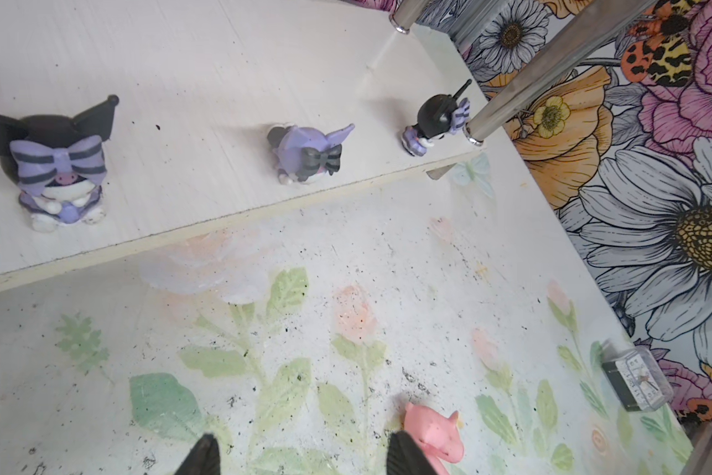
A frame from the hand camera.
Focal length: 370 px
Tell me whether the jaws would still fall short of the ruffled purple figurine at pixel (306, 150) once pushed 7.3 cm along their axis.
Yes.

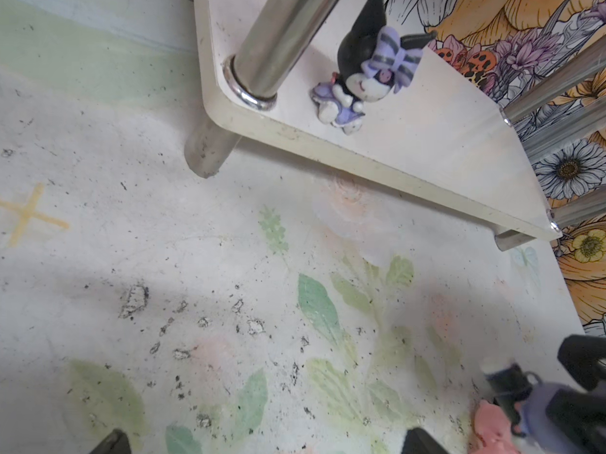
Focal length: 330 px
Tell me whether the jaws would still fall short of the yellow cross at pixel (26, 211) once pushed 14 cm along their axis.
No.

